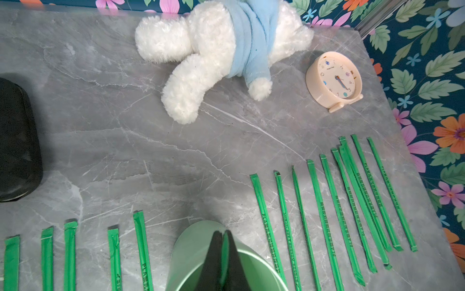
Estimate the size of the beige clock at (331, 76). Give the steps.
True size ≈ 12.3 cm
Opposite edges: (321, 55), (345, 104)
Apparent size = sqrt((345 - 321)^2 + (104 - 55)^2) = 55 px
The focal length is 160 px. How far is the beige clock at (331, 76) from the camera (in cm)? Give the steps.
Depth = focal length * true size / apparent size = 160 * 12.3 / 55 = 35.8 cm
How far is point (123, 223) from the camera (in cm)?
23.9
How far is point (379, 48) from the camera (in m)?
0.508
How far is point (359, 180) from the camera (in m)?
0.355
